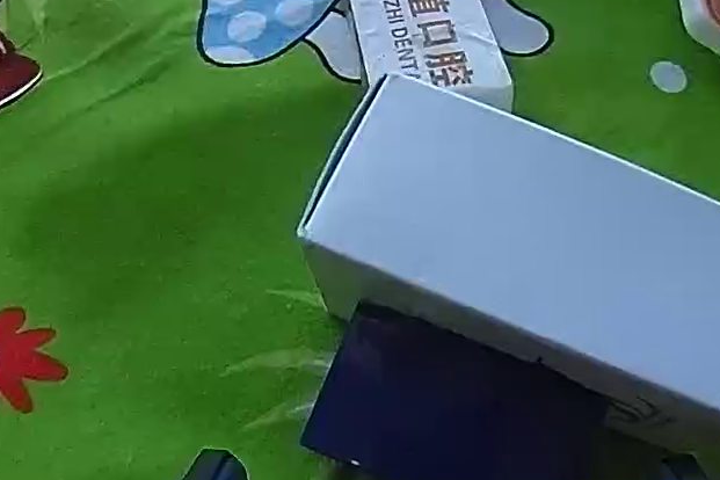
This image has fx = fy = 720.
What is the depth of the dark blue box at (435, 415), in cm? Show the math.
Real size ≈ 4.8 cm
Edges: (327, 373), (587, 474)
Size in the image = √((587 - 327)² + (474 - 373)²) = 279 px
Depth = focal length · real size / size in the image = 720 · 4.8 / 279 = 12.4 cm
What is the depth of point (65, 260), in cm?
14.6
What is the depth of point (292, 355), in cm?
14.5
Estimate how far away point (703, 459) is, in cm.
14.4
